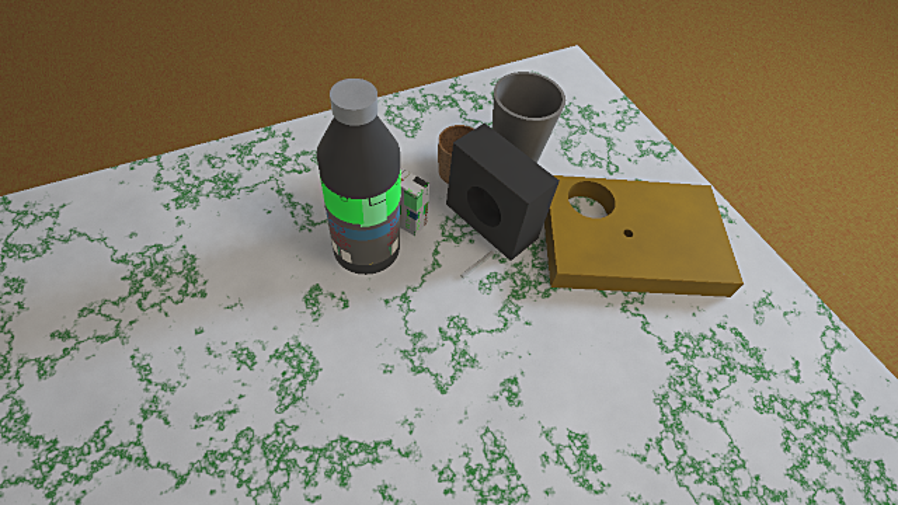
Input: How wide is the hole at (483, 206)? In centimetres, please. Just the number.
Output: 4.1
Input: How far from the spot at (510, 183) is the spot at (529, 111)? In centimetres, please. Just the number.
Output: 13.1
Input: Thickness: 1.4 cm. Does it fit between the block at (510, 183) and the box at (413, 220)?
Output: yes
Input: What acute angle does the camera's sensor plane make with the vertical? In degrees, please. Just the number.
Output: 56
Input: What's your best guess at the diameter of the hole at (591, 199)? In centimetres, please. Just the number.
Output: 4.5
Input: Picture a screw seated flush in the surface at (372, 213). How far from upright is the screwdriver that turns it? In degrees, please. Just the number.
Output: 90
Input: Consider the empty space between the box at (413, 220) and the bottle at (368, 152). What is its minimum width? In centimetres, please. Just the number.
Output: 0.5
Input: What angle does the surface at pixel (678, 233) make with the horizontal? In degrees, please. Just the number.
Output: 0
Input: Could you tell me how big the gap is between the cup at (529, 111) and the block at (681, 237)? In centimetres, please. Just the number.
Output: 1.7
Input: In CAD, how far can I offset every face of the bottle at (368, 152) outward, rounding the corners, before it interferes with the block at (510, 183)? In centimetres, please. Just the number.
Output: 5.9
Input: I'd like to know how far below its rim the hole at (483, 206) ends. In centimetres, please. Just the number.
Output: 1.9
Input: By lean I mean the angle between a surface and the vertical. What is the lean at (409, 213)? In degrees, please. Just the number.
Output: 0
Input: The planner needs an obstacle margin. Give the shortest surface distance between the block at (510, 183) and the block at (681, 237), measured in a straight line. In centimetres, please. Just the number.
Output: 0.7
